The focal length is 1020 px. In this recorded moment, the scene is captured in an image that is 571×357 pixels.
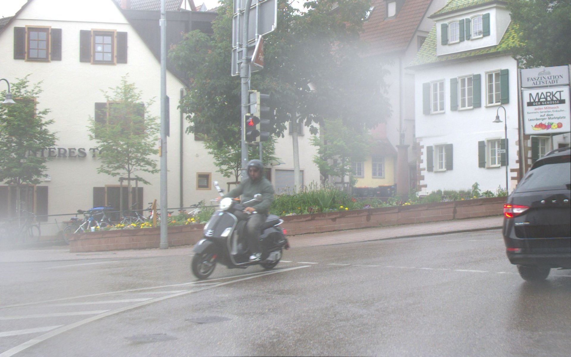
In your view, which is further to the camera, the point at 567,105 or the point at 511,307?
the point at 567,105

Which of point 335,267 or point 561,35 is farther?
point 561,35

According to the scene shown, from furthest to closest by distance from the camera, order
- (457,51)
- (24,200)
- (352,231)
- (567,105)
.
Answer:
(457,51) > (24,200) > (567,105) > (352,231)

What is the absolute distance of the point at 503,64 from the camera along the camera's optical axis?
49.6 meters

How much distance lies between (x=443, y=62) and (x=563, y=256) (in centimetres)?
4348

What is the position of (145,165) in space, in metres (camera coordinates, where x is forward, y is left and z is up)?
(40.29, 5.44, 0.36)

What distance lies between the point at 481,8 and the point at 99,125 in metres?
21.1

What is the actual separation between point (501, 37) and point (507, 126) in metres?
4.35

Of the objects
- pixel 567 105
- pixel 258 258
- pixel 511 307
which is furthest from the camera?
pixel 567 105

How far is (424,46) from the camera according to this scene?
62.3m

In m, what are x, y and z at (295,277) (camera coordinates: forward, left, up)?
(13.61, -0.15, -1.36)

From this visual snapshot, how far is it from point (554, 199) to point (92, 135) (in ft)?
104

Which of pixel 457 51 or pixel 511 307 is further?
pixel 457 51

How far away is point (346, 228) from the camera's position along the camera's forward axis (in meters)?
24.2

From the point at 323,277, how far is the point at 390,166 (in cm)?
4887

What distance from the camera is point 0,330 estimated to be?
9.36 meters

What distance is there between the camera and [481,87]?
167 feet

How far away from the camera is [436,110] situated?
5314cm

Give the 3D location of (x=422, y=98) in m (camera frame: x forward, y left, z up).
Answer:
(62.04, -8.45, 4.63)

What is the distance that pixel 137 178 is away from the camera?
37.3m

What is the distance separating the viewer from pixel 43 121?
3660cm

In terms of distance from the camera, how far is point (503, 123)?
4950 cm

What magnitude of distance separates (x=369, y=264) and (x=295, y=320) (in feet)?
17.2
